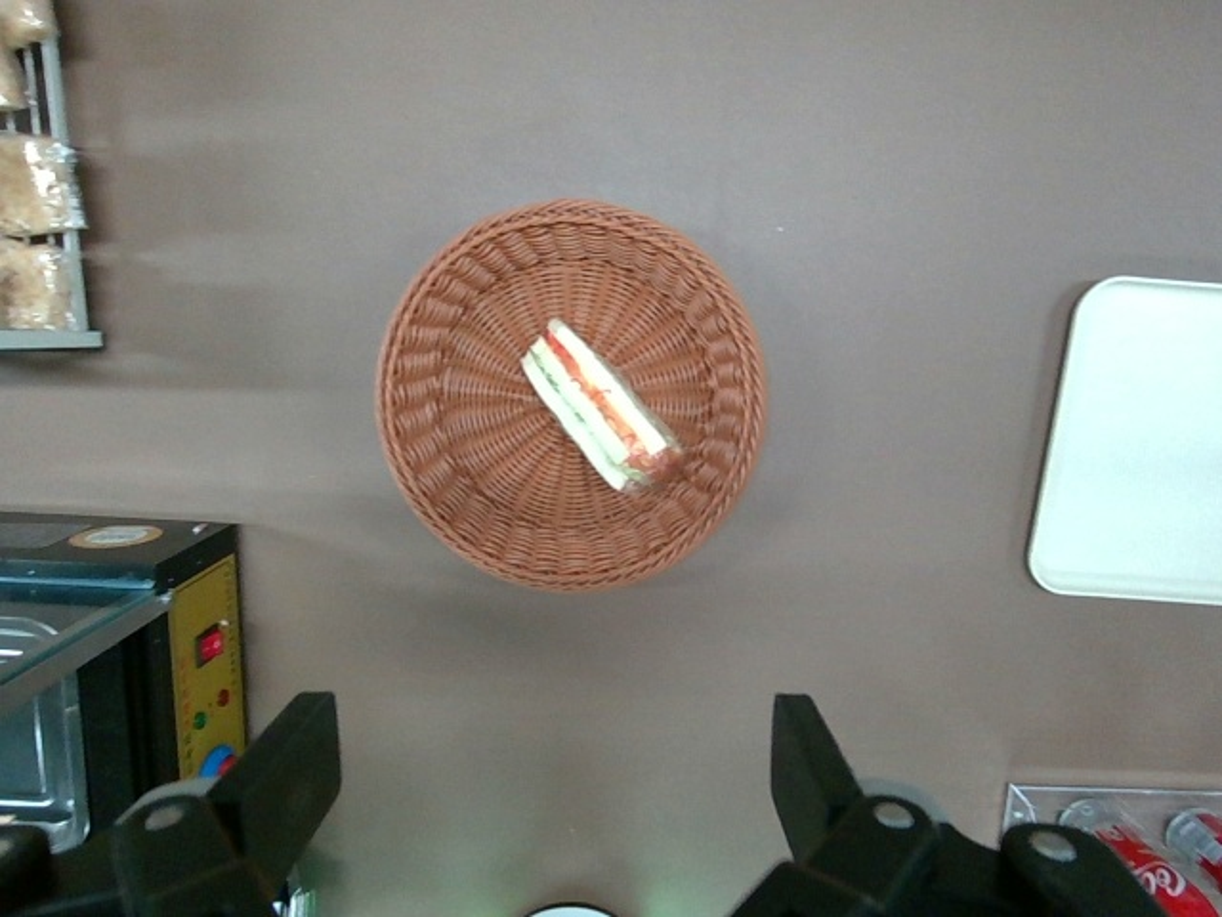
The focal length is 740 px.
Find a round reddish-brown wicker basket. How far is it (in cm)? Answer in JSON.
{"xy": [440, 383], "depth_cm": 59.0}
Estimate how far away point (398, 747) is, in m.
0.666
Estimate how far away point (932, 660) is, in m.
0.651
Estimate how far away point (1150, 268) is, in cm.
58.7
